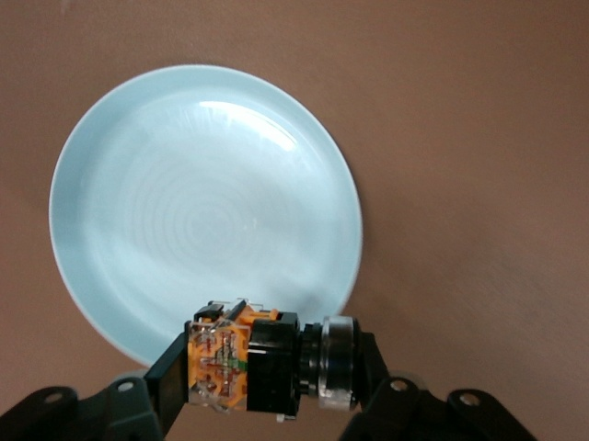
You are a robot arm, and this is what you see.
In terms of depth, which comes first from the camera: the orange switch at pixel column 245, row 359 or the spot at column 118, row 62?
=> The orange switch at pixel column 245, row 359.
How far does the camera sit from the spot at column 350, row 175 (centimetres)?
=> About 19.6 cm.
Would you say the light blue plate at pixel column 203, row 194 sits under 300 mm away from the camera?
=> Yes.
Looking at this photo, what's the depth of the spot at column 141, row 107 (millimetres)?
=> About 202 mm.
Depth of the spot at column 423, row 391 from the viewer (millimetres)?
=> About 116 mm.
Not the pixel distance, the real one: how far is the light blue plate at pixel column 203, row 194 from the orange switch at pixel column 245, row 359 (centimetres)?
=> About 11.2 cm.
